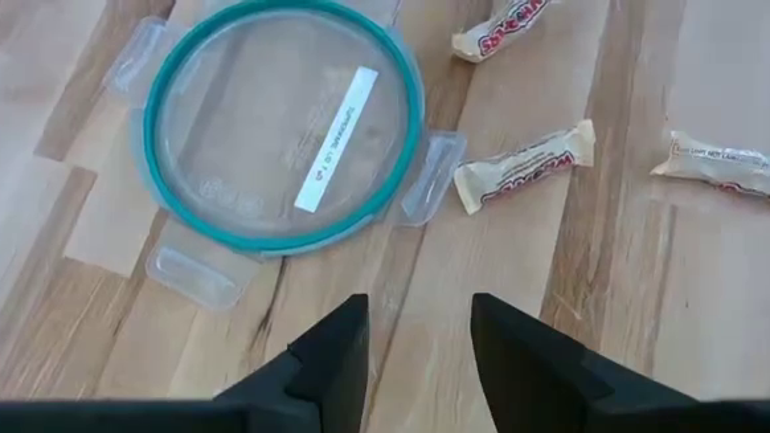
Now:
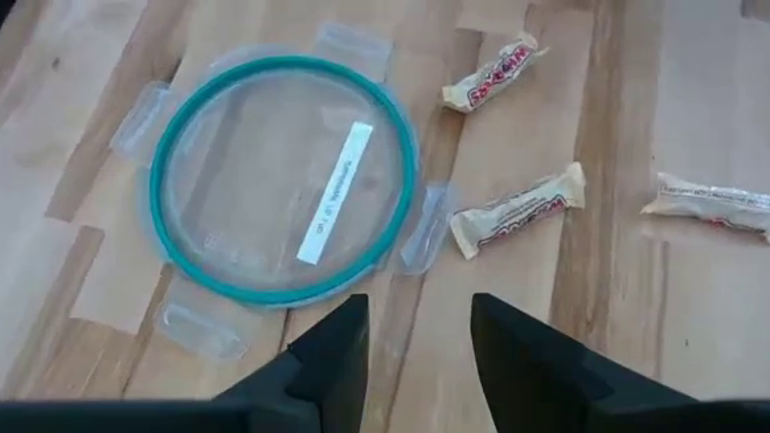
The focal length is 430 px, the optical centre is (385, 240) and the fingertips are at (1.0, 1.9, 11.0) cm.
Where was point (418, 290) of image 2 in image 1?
[418, 242]
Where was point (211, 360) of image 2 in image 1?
[204, 306]
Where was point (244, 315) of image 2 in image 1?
[239, 262]
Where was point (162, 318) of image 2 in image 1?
[154, 263]
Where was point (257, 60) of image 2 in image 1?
out of view
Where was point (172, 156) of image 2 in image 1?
[168, 96]
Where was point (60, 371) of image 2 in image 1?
[51, 311]
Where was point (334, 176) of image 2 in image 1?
[335, 123]
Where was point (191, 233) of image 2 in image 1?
[186, 177]
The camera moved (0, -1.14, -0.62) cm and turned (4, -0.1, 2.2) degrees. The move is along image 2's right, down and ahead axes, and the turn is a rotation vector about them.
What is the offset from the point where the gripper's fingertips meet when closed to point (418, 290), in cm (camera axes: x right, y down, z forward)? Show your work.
Match in image 1: (418, 242)
Lens distortion: small
With the camera's turn undone = (418, 242) rotated by (-4, 0.1, -2.2) degrees = (419, 271)
Parallax in y = 271 − 290 = -19 px
Pixels from centre = 271 − 240 = 31 px
Depth = (focal length × move down − pixels from centre × move ahead) ÷ parallax = (430 × (-1.14) − 31 × (-0.62)) ÷ (-19) = (-490.2 − (-19.22)) ÷ (-19) = -470.98 ÷ (-19) = 24.8 cm
Right of the camera = (x − centre x) × depth ÷ focal length = (418 − 385) × 24.8 ÷ 430 = 1.9 cm
Down from the camera = (y − centre y) × depth ÷ focal length = (290 − 240) × 24.8 ÷ 430 = 2.9 cm
From the fingertips = (right, down, depth) − fingertips = (1.9, 2.9, 24.8) − (1.0, 1.9, 11.0) = (0.9, 1.0, 13.8) cm
Would closing now pinch that exact spot? no
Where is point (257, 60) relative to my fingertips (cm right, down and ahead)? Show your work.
Match in image 1: out of view, so can't triangulate
Depth by eye ≈ 29.1 cm
Right of the camera ≈ -8.8 cm
Down from the camera ≈ -12.3 cm
From the fingertips = (right, down, depth) − fingertips = (-8.8, -12.3, 29.1) − (1.0, 1.9, 11.0) = (-9.8, -14.2, 18.1) cm
Would closing now pinch that exact spot? no
